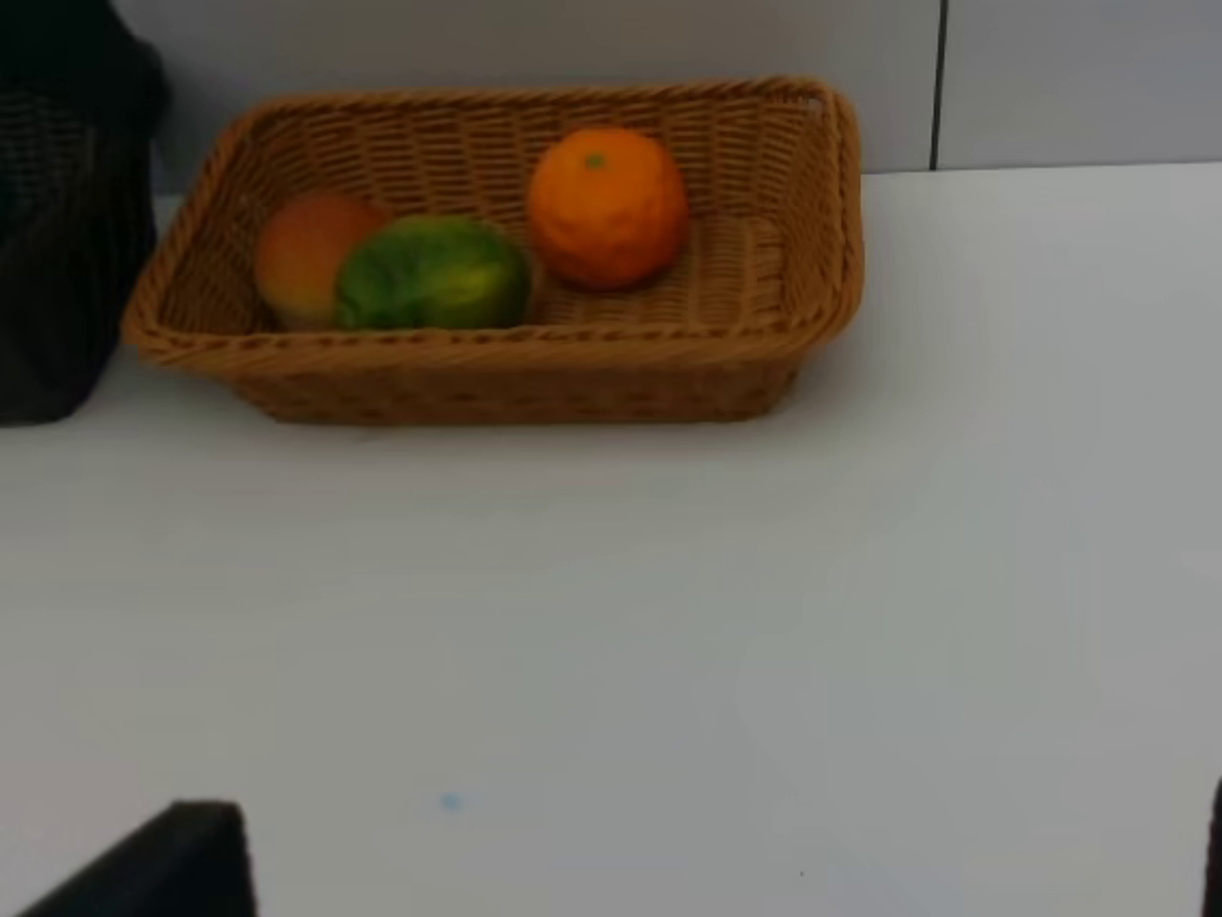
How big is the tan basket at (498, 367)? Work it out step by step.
Actual size ≈ 28.8 cm
Edges: (144, 272), (862, 244)
Size in the image = √((862 - 144)² + (272 - 244)²) = 719 px
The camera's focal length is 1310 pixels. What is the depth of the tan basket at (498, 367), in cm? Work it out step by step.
Depth = focal length · actual size / size in the image = 1310 · 28.8 / 719 = 52.5 cm
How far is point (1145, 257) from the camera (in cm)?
60.2
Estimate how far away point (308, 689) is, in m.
0.473
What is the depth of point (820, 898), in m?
0.406
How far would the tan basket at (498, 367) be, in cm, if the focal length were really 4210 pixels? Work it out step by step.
Depth = focal length · actual size / size in the image = 4210 · 28.8 / 719 = 168.6 cm
